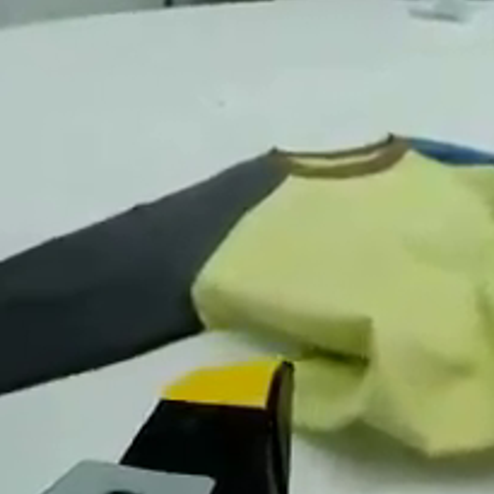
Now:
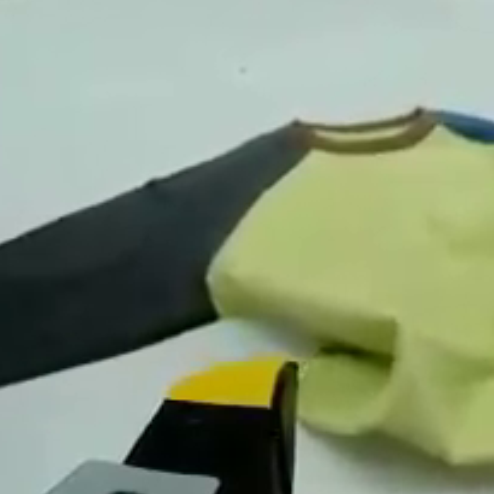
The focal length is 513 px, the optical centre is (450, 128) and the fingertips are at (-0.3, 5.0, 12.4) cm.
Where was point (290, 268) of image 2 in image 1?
[272, 282]
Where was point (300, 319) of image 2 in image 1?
[282, 328]
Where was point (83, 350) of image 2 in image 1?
[72, 361]
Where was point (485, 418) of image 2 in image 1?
[458, 414]
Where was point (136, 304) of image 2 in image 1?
[123, 318]
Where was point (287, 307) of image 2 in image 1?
[270, 317]
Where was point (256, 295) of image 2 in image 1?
[240, 307]
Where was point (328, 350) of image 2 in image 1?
[310, 356]
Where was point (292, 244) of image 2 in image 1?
[274, 260]
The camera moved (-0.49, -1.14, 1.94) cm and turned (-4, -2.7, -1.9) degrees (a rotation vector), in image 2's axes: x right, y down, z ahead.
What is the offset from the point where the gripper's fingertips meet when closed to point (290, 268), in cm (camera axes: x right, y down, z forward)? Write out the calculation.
In image 1: (272, 282)
Lens distortion: too large to triangulate
Depth by eye: about 28.6 cm
Right of the camera: about -9.5 cm
Down from the camera: about 8.3 cm
From the fingertips = (right, down, depth) - fingertips = (-9.5, 8.3, 28.6) - (-0.3, 5.0, 12.4) = (-9.2, 3.3, 16.2) cm
Is that point where the fingertips would close? no
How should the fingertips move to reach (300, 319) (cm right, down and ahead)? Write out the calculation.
In image 1: (282, 328)
Lens distortion: too large to triangulate
Depth by eye: about 23.8 cm
Right of the camera: about -7.6 cm
Down from the camera: about 9.6 cm
From the fingertips = (right, down, depth) - fingertips = (-7.6, 9.6, 23.8) - (-0.3, 5.0, 12.4) = (-7.3, 4.6, 11.4) cm
Is that point where the fingertips would close? no
